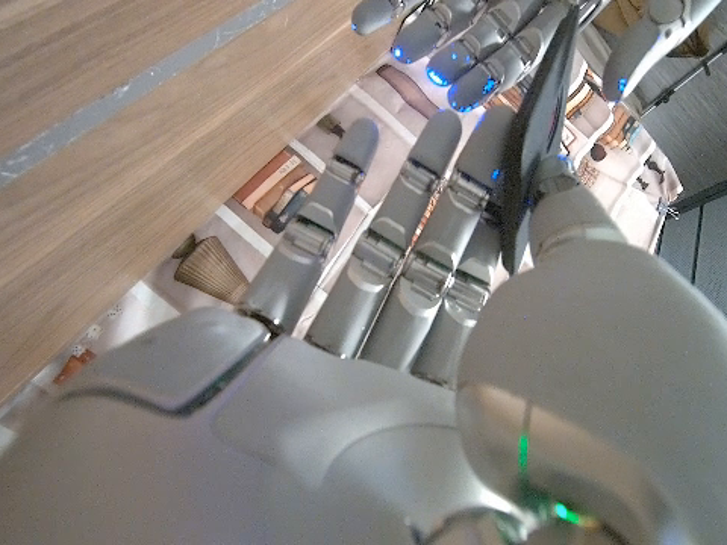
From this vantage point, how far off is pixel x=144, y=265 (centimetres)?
46.9 centimetres

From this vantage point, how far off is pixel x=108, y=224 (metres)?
0.357 metres

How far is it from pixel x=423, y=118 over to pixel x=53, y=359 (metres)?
0.679 metres

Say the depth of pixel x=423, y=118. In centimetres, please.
70.6 centimetres

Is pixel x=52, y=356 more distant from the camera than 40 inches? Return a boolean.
false

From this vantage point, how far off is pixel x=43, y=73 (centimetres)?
22.3 centimetres

